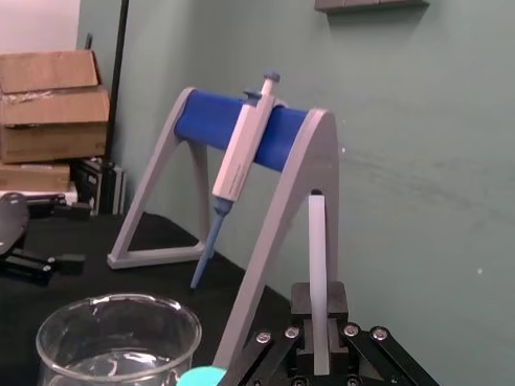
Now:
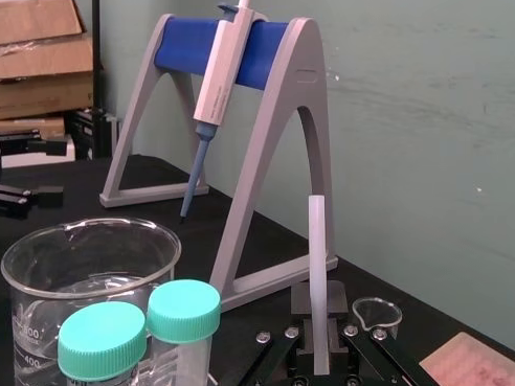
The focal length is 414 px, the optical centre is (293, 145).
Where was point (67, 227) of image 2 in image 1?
[93, 301]
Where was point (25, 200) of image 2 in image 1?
[49, 267]
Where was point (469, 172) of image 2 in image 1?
[470, 252]
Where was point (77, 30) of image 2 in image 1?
[94, 83]
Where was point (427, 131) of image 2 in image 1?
[429, 208]
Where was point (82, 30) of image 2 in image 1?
[98, 83]
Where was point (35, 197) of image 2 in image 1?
[58, 264]
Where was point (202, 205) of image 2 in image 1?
[207, 271]
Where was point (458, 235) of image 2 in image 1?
[459, 316]
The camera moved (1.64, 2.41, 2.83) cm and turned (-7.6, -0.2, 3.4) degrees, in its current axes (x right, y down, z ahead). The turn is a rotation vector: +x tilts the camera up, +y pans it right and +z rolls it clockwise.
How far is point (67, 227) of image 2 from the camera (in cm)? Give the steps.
In image 1: (93, 301)
Lens distortion: small
With the camera's turn undone = (93, 301) rotated by (7.6, 0.2, -3.4) degrees = (111, 252)
Parallax in x = 111 - 67 = 44 px
Pixels from centre = 111 - 293 = -182 px
Depth = (focal length · move right - pixels from centre · move ahead) / parallax = (414 · 1.64 - (-182) · 2.83) / 44 = (678.96 - (-515.06)) / 44 = 1194.02 / 44 = 27.1 cm
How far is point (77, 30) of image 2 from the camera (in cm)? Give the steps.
In image 1: (94, 83)
Lens distortion: small
With the camera's turn undone = (94, 83) rotated by (7.6, 0.2, -3.4) degrees = (85, 38)
Parallax in x = 85 - 77 = 8 px, too small to triangulate
Depth ≈ 164.7 cm
